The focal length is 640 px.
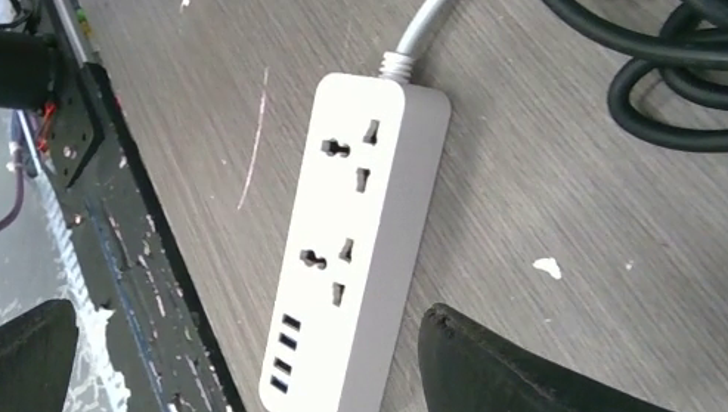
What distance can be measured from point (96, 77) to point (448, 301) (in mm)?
344

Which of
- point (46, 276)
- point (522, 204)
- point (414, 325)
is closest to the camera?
point (522, 204)

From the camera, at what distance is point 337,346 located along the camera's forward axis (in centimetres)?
27.0

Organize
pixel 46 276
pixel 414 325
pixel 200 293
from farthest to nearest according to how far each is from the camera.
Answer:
pixel 46 276, pixel 200 293, pixel 414 325

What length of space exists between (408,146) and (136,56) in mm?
262

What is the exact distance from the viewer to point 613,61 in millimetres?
235

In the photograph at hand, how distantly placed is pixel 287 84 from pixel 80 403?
0.32m

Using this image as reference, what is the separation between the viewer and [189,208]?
390 mm

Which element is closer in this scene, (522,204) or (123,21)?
(522,204)

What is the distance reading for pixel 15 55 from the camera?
18.15 inches

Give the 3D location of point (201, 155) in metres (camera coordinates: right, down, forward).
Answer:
(-0.100, -0.031, 0.384)

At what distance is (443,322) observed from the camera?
0.13m

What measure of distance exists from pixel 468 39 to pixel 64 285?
1.271 feet

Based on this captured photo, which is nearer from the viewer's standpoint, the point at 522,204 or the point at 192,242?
the point at 522,204

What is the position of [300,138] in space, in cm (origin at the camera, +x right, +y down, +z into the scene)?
(-3.3, -3.5, 33.0)

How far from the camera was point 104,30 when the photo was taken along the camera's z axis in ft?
1.54

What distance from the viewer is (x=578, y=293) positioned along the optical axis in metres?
0.24

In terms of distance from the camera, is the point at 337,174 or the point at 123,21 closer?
the point at 337,174

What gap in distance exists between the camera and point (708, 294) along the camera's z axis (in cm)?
21.5

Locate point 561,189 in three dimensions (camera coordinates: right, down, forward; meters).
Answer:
(0.069, -0.005, 0.244)

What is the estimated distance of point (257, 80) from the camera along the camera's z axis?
13.82 inches

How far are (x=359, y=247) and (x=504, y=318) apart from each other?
62 millimetres

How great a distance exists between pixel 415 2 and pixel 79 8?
337mm
